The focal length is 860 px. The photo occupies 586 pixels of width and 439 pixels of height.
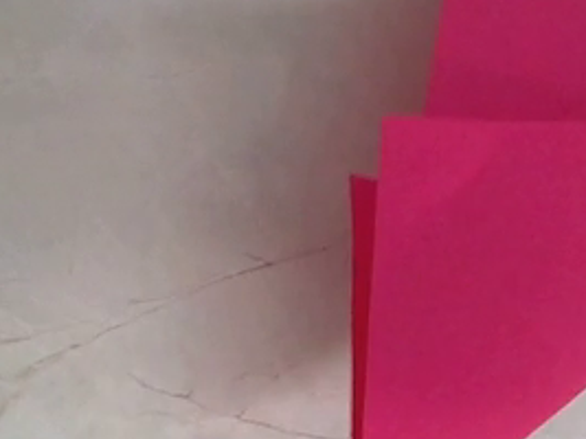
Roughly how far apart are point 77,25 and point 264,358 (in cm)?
9.5

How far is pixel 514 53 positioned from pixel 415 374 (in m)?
0.08

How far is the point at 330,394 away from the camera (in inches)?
9.06

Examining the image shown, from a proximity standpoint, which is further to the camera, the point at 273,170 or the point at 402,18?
the point at 402,18

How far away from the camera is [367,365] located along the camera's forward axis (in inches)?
6.68

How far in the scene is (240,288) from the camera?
22.1 cm

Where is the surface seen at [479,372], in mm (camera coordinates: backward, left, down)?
(-166, -36, 29)

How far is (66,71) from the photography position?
207 mm

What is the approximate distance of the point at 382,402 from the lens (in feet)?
0.55

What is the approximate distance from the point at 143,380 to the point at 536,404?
9.3cm

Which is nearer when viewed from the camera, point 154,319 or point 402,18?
point 154,319

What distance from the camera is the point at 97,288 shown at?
205 millimetres

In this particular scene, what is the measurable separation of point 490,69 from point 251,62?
0.212 ft

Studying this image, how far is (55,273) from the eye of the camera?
201 millimetres

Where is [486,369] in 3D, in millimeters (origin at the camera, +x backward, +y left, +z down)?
(-166, -37, 29)

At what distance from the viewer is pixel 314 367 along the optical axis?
0.751ft

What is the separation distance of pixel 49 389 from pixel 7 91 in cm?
7.0

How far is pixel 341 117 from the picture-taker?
240mm

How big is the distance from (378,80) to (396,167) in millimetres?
77

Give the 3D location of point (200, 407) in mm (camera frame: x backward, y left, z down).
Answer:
(-213, 23, 46)
